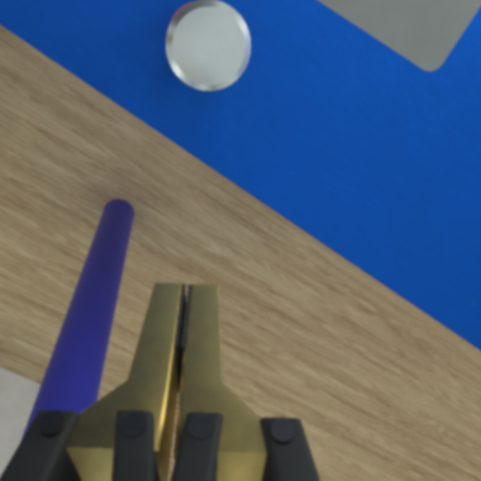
Input: aligned with the can within 3.5 centimetres? Reply YES or NO.
Output: YES
Input: How far in front of the tool tip does pixel x=189, y=41 sit along the tool axis, ignoring sideways offset in centimeters? Leave out the unit.
Output: 21.6
Input: How far left or right of the fingertips is pixel x=290, y=143 in centimeters? Leave out the unit. Positive means right.
Output: +5.9
Input: Measure how far pixel x=231, y=101 is from the gripper's fingertips. Use centimeters. Leave out the unit.
Output: 34.8
Input: How much further along its pointing direction must the tool tip go to reach the level of the can in centimeters? Leave out the unit.
Output: 21.6
Input: Hey, is the hand aimed at pixel x=189, y=41 to within about 1 centimetre? Reply YES or NO.
Output: NO
Input: What is the projected distance from the fingertips to pixel x=290, y=143 along the approach direction in centimeters? Leave out the unit.
Output: 32.4
